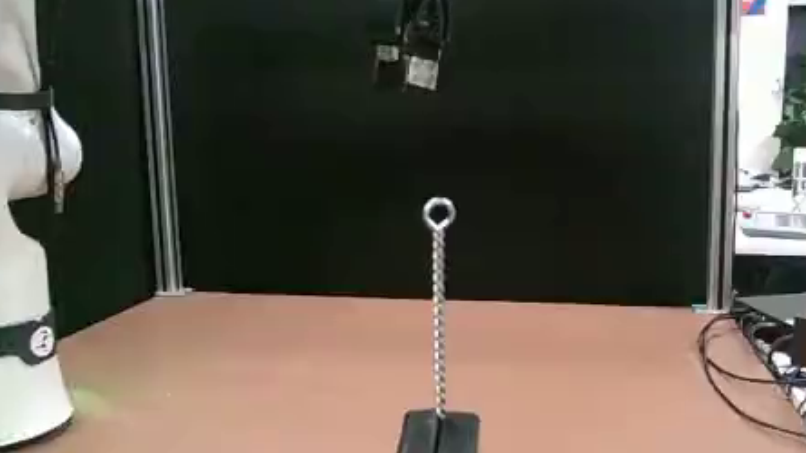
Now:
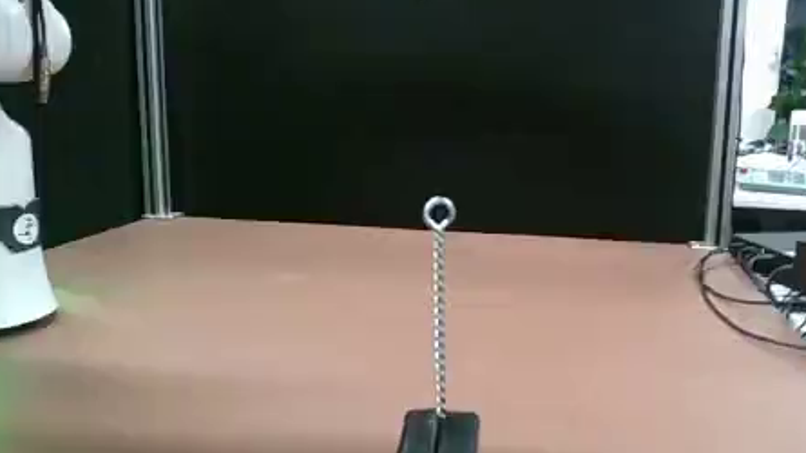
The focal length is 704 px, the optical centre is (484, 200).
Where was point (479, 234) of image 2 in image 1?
[480, 302]
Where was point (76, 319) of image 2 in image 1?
[91, 423]
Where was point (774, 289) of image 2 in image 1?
[776, 358]
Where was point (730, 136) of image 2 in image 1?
[728, 196]
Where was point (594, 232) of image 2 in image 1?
[598, 297]
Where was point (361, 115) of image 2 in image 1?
[364, 187]
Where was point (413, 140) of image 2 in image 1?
[417, 211]
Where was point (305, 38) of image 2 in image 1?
[308, 115]
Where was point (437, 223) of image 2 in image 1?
moved
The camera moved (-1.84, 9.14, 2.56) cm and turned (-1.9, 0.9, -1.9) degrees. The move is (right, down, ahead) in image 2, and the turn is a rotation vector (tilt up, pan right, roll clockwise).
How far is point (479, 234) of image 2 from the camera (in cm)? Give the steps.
Match in image 1: (480, 302)
Lens distortion: small
With the camera's turn undone = (480, 302) rotated by (1.9, -0.9, 1.9) degrees = (466, 278)
Shift in y = 278 - 234 = 44 px
Pixels from centre = 278 - 200 = 78 px
Depth = (focal length * move down - pixels from centre * move ahead) / shift = (704 * 9.14 - 78 * 2.56) / 44 = (6434.56 - 199.68) / 44 = 6234.88 / 44 = 141.7 cm
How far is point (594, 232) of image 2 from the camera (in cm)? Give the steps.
Match in image 1: (598, 297)
Lens distortion: small
With the camera's turn undone = (598, 297) rotated by (1.9, -0.9, 1.9) degrees = (583, 277)
Shift in y = 277 - 232 = 45 px
Pixels from centre = 277 - 200 = 77 px
Depth = (focal length * move down - pixels from centre * move ahead) / shift = (704 * 9.14 - 77 * 2.56) / 45 = (6434.56 - 197.12) / 45 = 6237.44 / 45 = 138.6 cm
